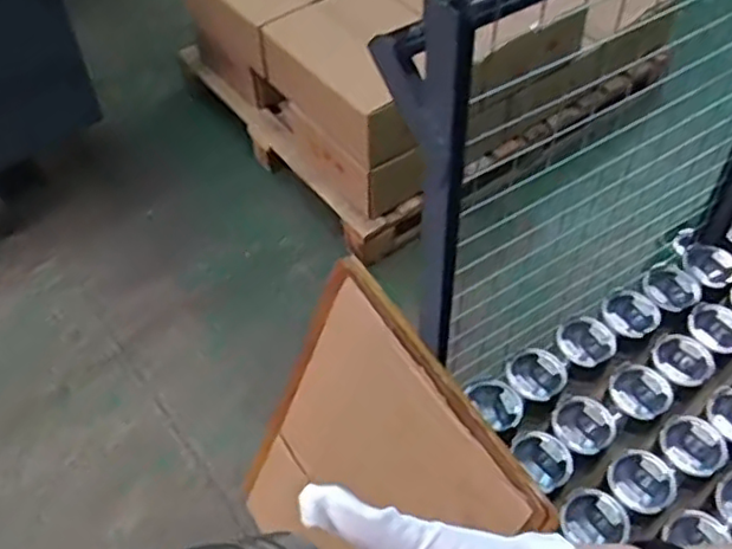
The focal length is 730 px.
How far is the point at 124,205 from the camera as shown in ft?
6.92

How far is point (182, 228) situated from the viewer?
7.044ft

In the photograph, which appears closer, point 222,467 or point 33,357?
point 222,467

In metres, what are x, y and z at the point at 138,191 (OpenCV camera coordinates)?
(-0.664, -0.244, 2.123)

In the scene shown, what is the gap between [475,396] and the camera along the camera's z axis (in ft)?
4.04

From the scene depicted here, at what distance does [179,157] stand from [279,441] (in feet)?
3.57

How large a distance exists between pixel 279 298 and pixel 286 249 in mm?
159

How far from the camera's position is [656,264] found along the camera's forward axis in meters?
1.37

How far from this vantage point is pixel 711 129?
114.4cm

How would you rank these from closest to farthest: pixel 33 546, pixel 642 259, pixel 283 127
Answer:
pixel 642 259
pixel 33 546
pixel 283 127

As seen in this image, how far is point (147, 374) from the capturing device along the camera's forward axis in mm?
1751

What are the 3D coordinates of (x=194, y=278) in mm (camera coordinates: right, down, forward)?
(-497, 12, 2103)

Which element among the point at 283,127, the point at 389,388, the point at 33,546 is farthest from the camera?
the point at 283,127

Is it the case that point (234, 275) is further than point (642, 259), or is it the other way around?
point (234, 275)

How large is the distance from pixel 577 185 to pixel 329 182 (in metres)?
0.93

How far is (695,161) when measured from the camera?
4.087 ft

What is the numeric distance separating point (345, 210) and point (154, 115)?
0.71m

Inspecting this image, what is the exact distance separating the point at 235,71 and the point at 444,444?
1.42 m

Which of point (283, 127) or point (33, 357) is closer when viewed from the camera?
point (33, 357)

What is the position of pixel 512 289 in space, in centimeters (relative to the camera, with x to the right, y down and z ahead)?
(24.3, 2.4, 120.2)

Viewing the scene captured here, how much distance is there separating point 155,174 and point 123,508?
997 millimetres

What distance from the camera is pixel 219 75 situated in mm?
2211

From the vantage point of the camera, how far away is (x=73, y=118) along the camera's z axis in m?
2.09
